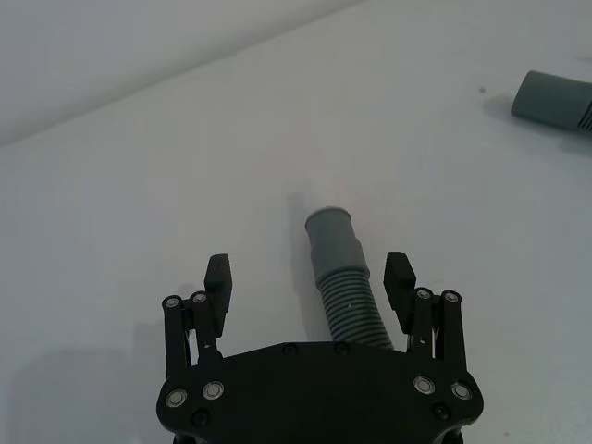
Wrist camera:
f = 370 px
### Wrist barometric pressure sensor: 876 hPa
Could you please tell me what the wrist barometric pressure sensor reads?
The wrist barometric pressure sensor reads 876 hPa.

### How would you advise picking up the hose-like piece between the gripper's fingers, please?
Grip it gently by its smooth end.

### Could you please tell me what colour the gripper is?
The gripper is black.

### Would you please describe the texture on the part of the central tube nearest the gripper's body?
That part of the tube is ribbed, with rings running around it.

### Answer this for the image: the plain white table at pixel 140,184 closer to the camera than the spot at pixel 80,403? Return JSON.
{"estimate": false}

